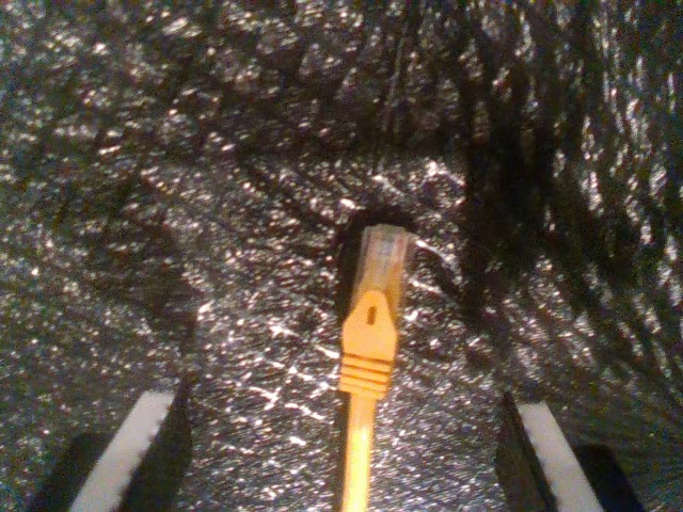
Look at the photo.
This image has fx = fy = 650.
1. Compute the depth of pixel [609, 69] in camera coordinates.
Roughly 140 mm.
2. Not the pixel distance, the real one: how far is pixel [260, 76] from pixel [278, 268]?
Best guess: 44 mm.
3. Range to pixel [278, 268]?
Maybe 152 mm.
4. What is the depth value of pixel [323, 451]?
Maybe 177 mm.
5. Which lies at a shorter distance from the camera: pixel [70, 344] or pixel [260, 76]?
Pixel [260, 76] is closer to the camera.
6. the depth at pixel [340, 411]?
It's roughly 172 mm from the lens.
